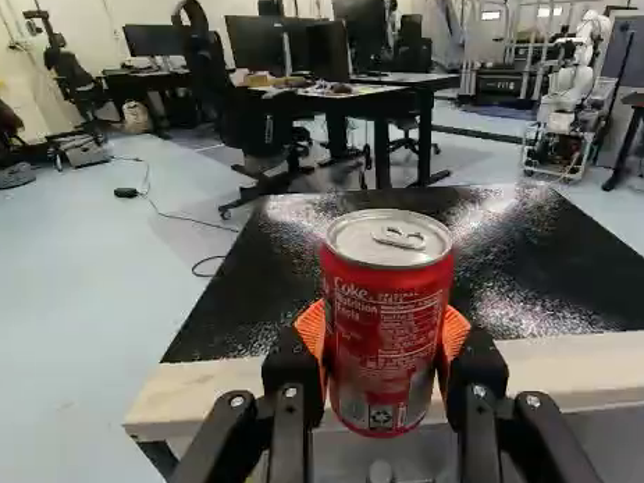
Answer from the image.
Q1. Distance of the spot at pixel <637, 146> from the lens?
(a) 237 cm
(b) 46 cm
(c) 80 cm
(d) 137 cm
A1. (a)

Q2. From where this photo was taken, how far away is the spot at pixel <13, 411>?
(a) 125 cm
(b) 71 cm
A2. (a)

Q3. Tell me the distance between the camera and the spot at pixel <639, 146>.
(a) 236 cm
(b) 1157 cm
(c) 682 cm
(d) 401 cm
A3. (a)

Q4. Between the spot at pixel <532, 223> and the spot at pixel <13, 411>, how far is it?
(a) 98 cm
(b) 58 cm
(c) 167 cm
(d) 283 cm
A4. (c)

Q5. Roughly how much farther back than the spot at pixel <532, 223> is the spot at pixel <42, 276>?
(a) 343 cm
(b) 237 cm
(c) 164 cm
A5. (c)

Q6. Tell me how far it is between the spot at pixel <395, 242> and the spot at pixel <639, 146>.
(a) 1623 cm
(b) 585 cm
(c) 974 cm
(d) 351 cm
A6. (d)

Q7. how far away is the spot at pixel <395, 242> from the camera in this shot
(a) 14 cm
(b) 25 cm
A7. (a)

